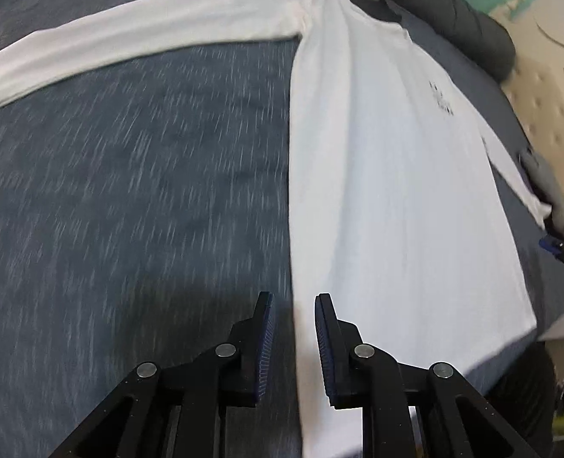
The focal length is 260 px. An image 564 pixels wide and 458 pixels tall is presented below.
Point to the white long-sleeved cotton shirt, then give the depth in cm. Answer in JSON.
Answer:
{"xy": [399, 195], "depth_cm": 21.3}

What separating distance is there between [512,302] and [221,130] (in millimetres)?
433

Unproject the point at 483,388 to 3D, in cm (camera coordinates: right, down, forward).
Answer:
(23.2, 18.6, 19.7)

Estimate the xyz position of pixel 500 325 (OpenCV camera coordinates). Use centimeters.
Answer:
(28.5, 12.7, 24.0)

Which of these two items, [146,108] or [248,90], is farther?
[248,90]

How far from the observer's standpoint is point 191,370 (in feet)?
0.220

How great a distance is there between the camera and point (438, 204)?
0.239m

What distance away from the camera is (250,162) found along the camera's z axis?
16.7 centimetres

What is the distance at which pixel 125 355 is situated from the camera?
0.107m

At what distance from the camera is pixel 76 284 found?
107mm

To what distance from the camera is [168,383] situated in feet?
0.203

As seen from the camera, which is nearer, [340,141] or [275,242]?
[275,242]

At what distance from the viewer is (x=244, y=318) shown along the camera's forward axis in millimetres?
137

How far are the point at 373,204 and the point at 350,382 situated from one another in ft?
0.502

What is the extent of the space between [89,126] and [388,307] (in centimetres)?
24.1

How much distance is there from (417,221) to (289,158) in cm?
12.8

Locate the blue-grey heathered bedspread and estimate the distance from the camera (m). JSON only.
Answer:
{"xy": [122, 195], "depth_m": 0.130}

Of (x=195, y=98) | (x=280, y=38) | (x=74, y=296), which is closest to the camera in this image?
(x=74, y=296)

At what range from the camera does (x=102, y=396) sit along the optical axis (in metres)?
0.093
